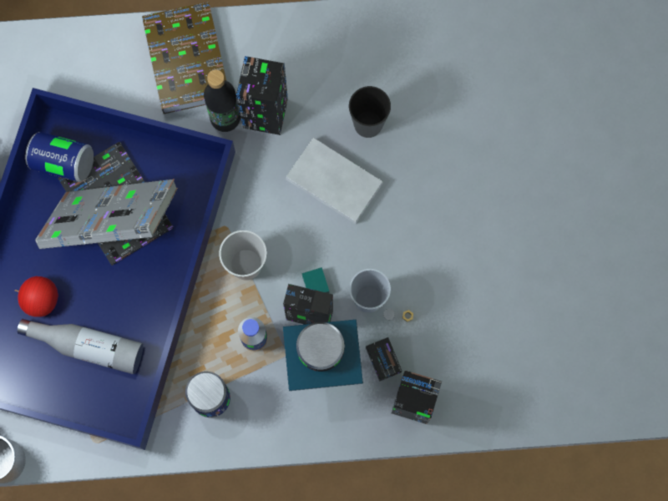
Input: The book at column 182, row 54 to the box at column 307, row 305, how far? No need to be exact. Write numbers in words.
Output: Two feet.
Input: Point column 140, row 483 to point column 468, row 192, how far? No need to be exact. Write numbers in words.
Output: Four feet.
Input: Point column 561, row 306 to point column 375, row 93, how far? No need to be exact. Write numbers in words.
Output: Two feet.
Input: Point column 327, row 188 to point column 424, row 464, how far? No need to be exact. Write numbers in words.
Output: Three feet.
